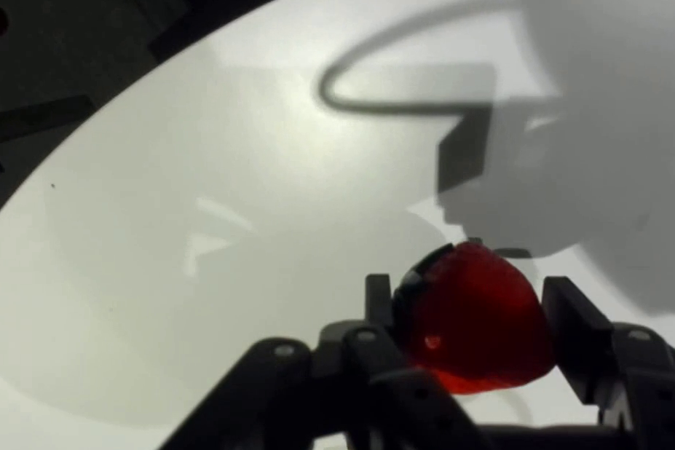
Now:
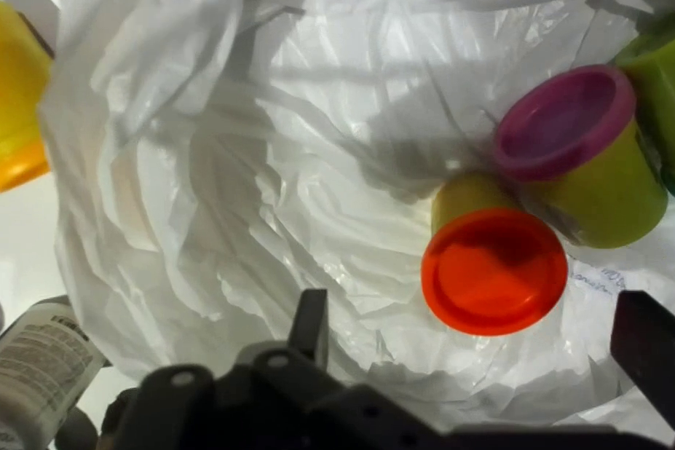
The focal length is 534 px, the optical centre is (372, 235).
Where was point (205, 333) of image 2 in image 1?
out of view
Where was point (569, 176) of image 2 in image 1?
out of view
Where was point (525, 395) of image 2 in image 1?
out of view
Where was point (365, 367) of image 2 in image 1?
out of view
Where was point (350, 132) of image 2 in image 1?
out of view
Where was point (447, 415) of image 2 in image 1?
out of view
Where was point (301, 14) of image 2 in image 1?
out of view
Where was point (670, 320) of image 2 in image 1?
on the gripper
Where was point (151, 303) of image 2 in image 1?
out of view
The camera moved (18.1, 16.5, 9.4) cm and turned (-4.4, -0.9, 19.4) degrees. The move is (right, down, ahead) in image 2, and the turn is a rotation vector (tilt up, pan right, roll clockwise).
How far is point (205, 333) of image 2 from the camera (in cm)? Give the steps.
Match in image 1: out of view, so can't triangulate
Depth ≈ 19.8 cm
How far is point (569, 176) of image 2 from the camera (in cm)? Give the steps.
Match in image 1: out of view, so can't triangulate
Depth ≈ 17.9 cm
